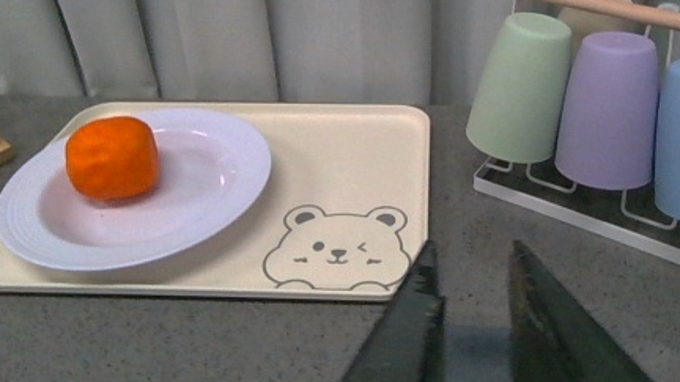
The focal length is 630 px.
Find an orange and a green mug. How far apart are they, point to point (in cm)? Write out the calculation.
Orange: at (110, 154), depth ~ 51.4 cm
Green mug: at (512, 124), depth ~ 50.1 cm
Offset in the image plane ~ 32.9 cm
Depth offset = 51.4 - 50.1 = 1.3 cm
Distance = sqrt(offset in the image plane**2 + depth offset**2) = sqrt(32.9**2 + 1.3**2) = 32.9 cm
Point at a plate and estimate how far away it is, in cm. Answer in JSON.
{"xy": [211, 154], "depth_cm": 60.9}
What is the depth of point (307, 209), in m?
0.55
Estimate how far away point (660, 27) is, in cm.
47.5
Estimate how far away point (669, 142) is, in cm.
44.4
